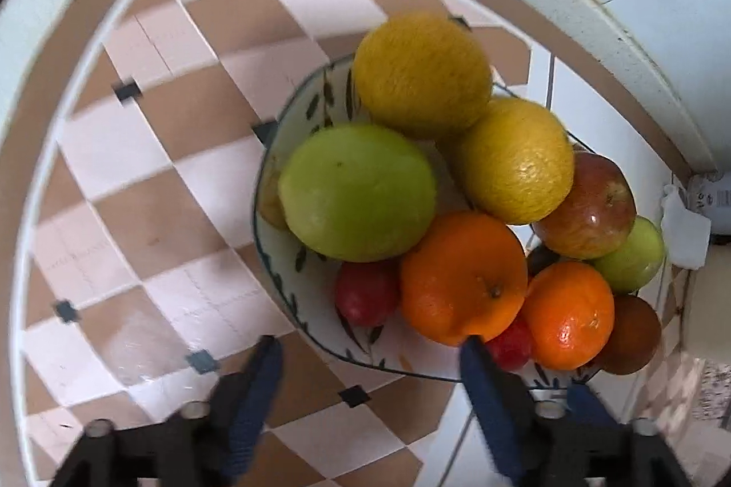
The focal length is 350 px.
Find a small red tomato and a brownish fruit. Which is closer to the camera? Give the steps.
Small red tomato: at (367, 291), depth: about 14.6 cm
Brownish fruit: at (630, 348), depth: about 16.7 cm
Compare the depths: 14.6 < 16.7
Answer: small red tomato
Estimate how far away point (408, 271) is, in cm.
14.5
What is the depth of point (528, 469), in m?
0.062
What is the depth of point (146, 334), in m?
0.148
